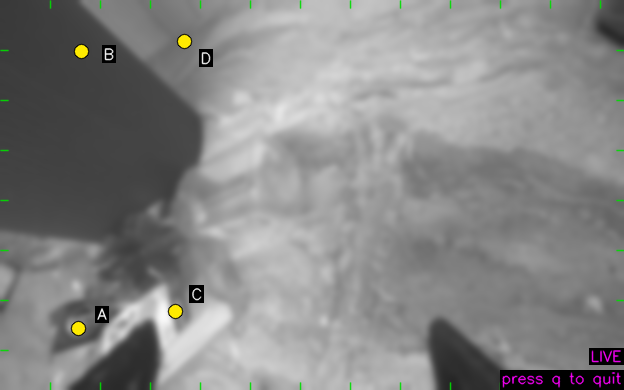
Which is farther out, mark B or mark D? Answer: The farther one is mark D.
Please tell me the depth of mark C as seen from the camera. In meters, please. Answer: I'd estimate 0.199 m.
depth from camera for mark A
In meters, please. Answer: 0.249 m, roughly.
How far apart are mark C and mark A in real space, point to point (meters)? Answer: 0.136 m or so.
